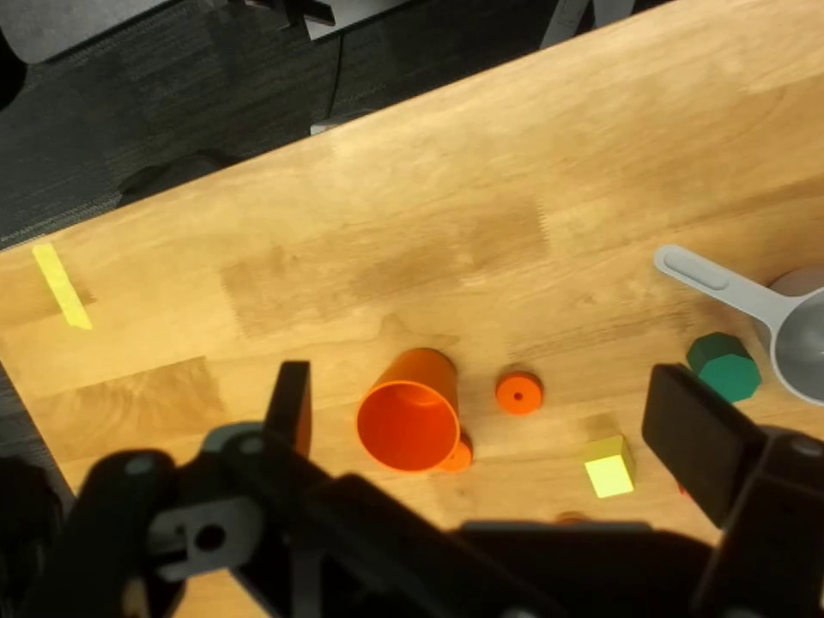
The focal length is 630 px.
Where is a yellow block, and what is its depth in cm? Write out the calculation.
Location: (608, 468)
Edges: (603, 439), (616, 494)
Span in pixels = √((616 − 603)² + (494 − 439)²) = 57 px
Physical span ≈ 4.2 cm
Depth = focal length × physical span ÷ span in pixels = 630 × 4.2 ÷ 57 = 46.4 cm
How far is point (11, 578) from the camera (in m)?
1.54
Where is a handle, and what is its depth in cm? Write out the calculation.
Location: (723, 284)
Edges: (654, 256), (785, 315)
Span in pixels = √((785 − 654)² + (315 − 256)²) = 144 px
Physical span ≈ 8.6 cm
Depth = focal length × physical span ÷ span in pixels = 630 × 8.6 ÷ 144 = 37.6 cm
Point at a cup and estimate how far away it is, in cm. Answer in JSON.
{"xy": [422, 378], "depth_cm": 45.2}
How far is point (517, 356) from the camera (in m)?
0.51
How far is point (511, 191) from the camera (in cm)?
46.1
